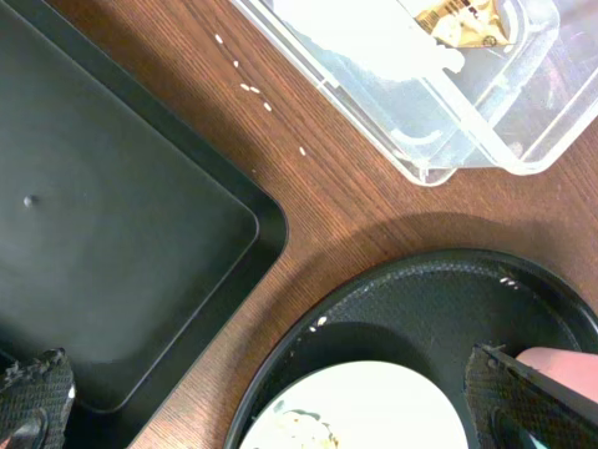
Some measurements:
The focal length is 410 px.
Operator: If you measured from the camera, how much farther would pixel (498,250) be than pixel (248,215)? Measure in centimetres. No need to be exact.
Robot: 7 centimeters.
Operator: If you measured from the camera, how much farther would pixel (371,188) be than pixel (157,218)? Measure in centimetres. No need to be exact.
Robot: 5 centimeters.
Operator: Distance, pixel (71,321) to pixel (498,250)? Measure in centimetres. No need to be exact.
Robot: Approximately 33 centimeters.
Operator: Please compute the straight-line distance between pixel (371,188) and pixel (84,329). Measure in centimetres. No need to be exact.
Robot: Estimated: 22 centimeters.
